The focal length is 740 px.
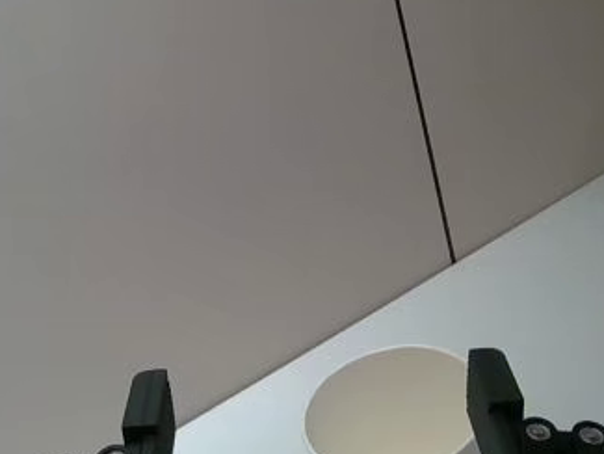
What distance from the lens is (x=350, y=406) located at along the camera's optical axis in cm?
37.5

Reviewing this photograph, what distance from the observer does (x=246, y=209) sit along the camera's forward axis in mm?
534

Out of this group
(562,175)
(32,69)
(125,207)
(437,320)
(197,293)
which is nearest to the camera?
(32,69)

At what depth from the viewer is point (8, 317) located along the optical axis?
466 millimetres

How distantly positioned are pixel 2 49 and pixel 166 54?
0.335 ft

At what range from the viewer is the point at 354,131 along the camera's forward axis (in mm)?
563

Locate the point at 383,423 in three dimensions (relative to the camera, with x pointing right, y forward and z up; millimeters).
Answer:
(42, 388, -99)

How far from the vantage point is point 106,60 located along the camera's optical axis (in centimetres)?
45.2

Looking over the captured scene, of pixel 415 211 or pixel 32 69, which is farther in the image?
pixel 415 211

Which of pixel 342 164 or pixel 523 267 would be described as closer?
pixel 342 164

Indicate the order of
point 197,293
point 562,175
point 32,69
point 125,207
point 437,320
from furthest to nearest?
point 562,175 > point 437,320 > point 197,293 > point 125,207 > point 32,69

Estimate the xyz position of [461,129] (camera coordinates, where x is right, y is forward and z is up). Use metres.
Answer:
(0.135, 0.616, 0.083)

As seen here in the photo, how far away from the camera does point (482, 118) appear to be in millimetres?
623

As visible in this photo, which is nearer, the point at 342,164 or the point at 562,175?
the point at 342,164

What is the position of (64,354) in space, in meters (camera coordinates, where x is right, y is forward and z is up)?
(-0.157, 0.492, -0.083)

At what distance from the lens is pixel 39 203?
45.6cm

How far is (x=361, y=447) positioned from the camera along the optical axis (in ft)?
1.239

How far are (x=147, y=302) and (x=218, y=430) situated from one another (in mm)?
106

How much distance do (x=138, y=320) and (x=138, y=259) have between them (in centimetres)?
4.4

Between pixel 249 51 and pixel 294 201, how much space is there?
119 mm

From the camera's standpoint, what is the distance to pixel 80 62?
444mm

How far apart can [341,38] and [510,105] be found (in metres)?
0.186
